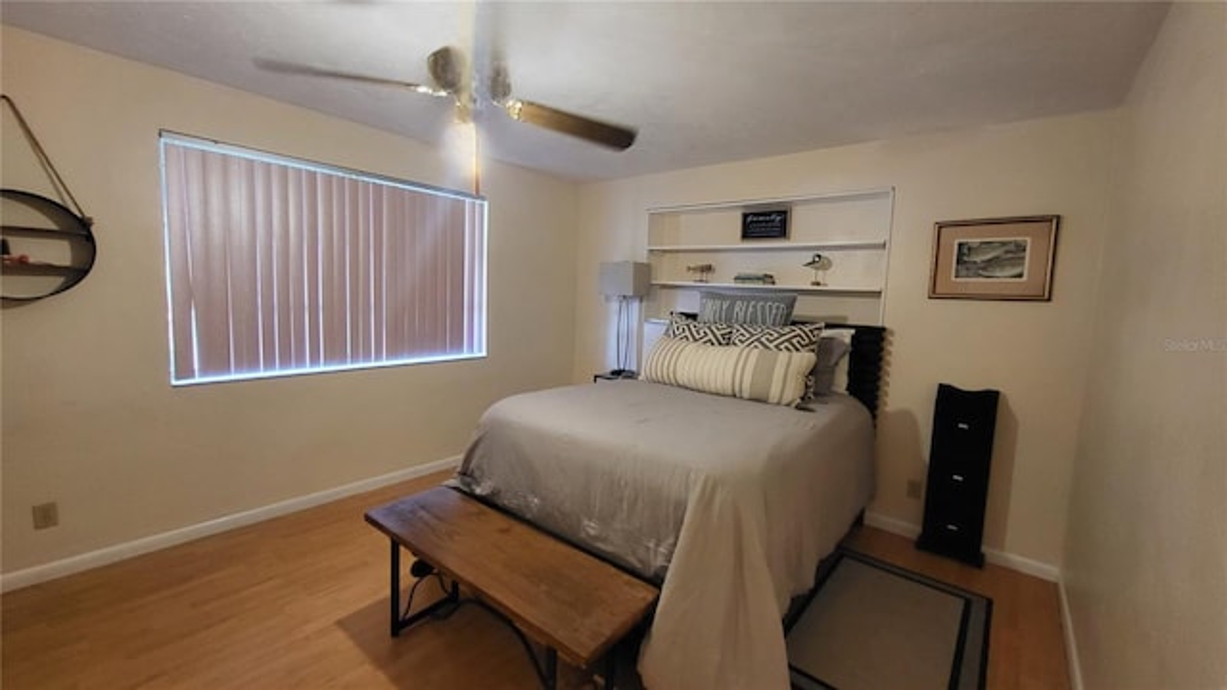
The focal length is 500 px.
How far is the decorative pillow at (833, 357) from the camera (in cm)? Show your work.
Endpoints: (836, 328), (826, 395)
Real span: about 38.3 cm
Apparent span = sqrt((836 - 826)^2 + (395 - 328)^2) = 68 px
Depth = focal length * real span / apparent span = 500 * 38.3 / 68 = 281.6 cm
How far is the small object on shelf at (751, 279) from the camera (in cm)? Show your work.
Endpoints: (732, 278), (775, 279)
Real span: about 28.9 cm
Apparent span = sqrt((775 - 732)^2 + (279 - 278)^2) = 43 px
Depth = focal length * real span / apparent span = 500 * 28.9 / 43 = 336.0 cm
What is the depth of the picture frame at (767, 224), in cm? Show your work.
Endpoints: (740, 225), (789, 223)
Real span: about 32.3 cm
Apparent span = sqrt((789 - 740)^2 + (225 - 223)^2) = 49 px
Depth = focal length * real span / apparent span = 500 * 32.3 / 49 = 329.6 cm
